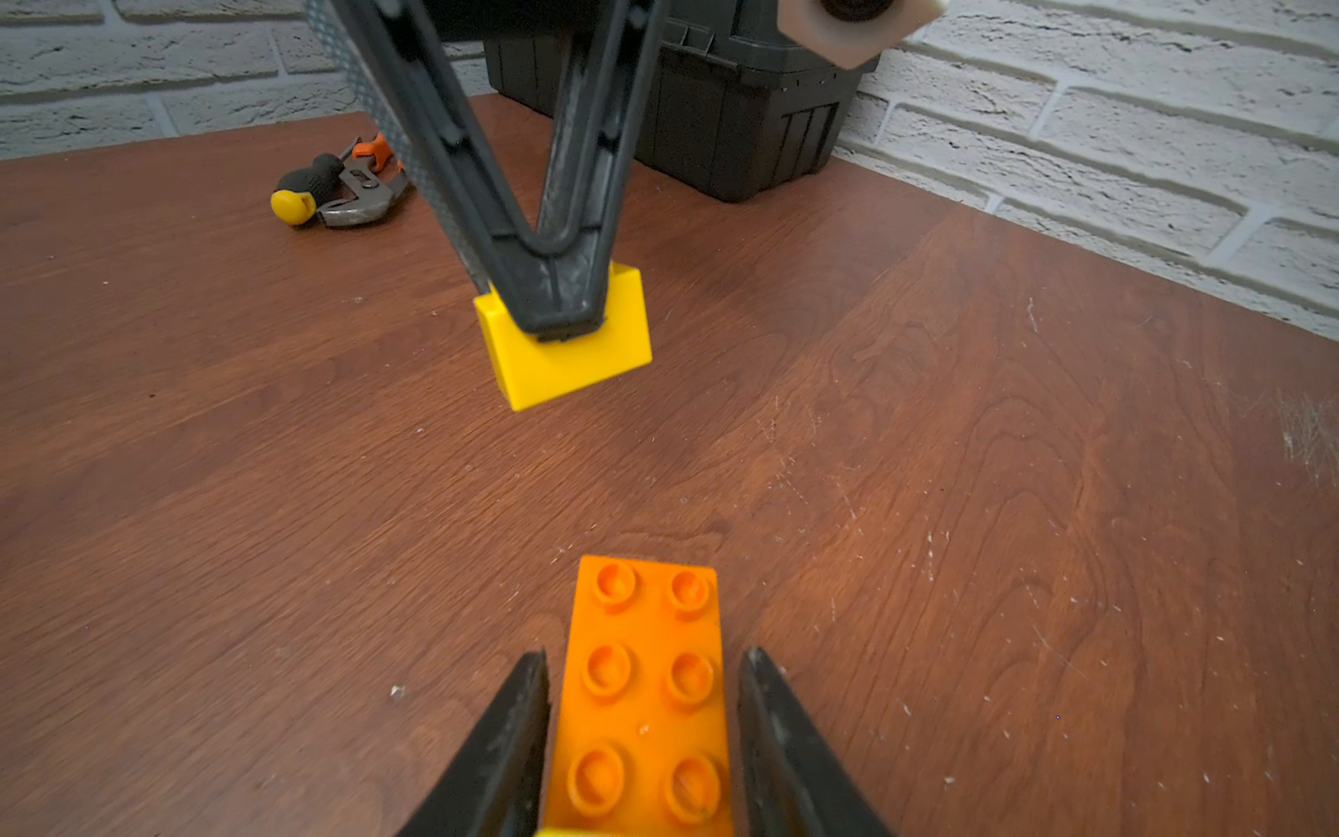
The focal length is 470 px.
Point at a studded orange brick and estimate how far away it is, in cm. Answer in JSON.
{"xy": [639, 777], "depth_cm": 7.8}
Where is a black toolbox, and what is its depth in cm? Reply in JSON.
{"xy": [746, 106], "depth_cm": 37.3}
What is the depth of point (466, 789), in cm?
6.3
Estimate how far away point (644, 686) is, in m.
0.086
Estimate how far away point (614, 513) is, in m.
0.190
